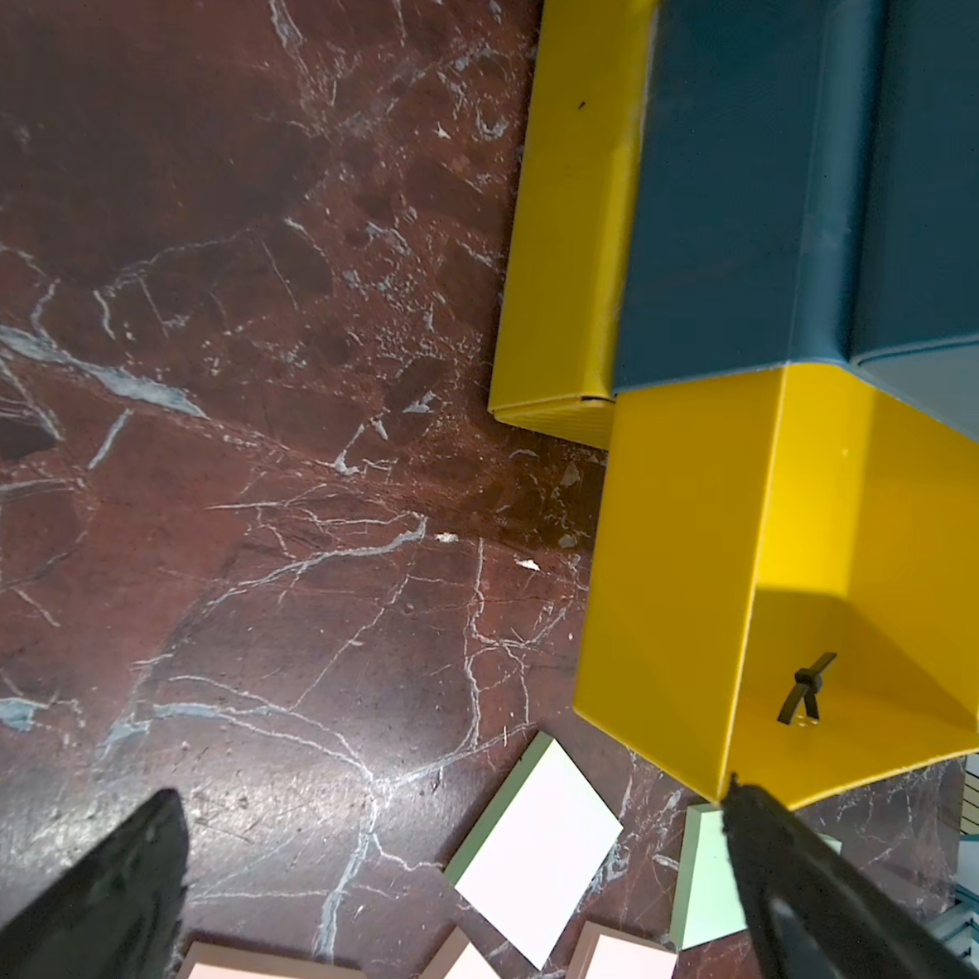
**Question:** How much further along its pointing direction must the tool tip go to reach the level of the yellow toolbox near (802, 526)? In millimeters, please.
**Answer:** 169 mm

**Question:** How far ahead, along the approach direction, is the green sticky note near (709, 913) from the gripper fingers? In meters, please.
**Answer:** 0.140 m

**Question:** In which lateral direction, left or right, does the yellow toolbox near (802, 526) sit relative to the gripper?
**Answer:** Right

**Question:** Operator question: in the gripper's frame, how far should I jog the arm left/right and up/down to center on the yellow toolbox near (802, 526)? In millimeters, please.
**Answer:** 166 mm right; 45 mm down

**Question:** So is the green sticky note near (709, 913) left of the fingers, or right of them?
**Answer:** Right

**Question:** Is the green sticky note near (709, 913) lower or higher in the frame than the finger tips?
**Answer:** Lower

